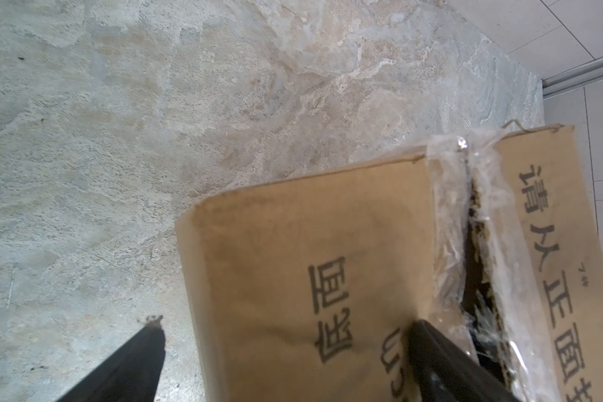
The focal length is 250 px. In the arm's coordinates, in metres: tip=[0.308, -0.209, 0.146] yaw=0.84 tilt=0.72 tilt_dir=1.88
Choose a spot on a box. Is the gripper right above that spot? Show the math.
Box: at (319, 259)
Going straight down, the gripper lands at: (283, 335)
Gap right in the image: about -0.003 m
Gap up in the image: about 0.028 m
Image right, in the arm's axes = (cos(yaw), sin(yaw)) = (cos(0.84), sin(0.84)) = (0.667, 0.745)
Image up, in the arm's axes = (-sin(yaw), cos(yaw)) = (-0.745, 0.667)
Move = gap right * image right + gap up * image up = -0.003 * (0.667, 0.745) + 0.028 * (-0.745, 0.667) = (-0.023, 0.016) m
Target = tip + move = (0.308, -0.209) + (-0.023, 0.016) = (0.285, -0.193) m
Distance to move = sqrt((-0.023)^2 + 0.016^2) = 0.028 m
Lined up (within 0.02 m)? 0.028 >= 0.02, so no
